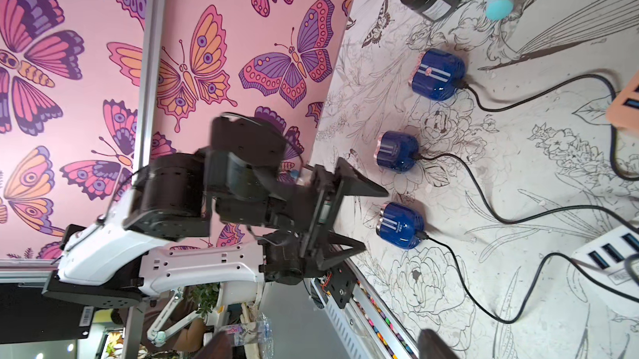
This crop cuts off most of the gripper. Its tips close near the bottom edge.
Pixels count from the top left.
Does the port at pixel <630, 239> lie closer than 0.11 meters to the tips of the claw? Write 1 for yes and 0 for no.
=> 0
